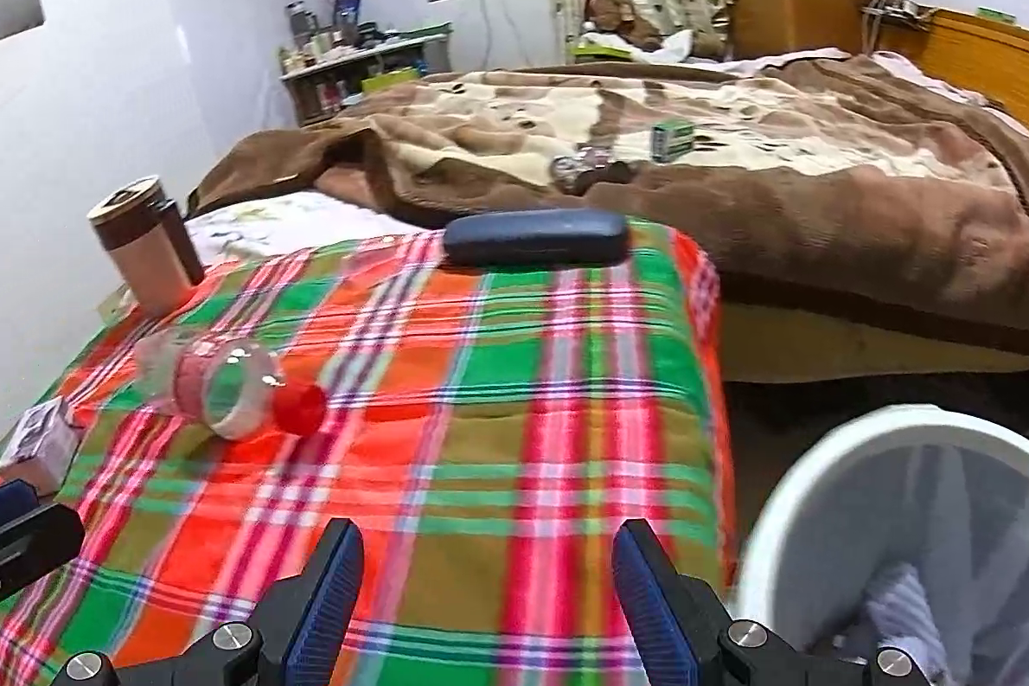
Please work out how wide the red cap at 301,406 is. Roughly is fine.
3 cm wide.
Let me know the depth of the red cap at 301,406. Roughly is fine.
It's 26 cm away.
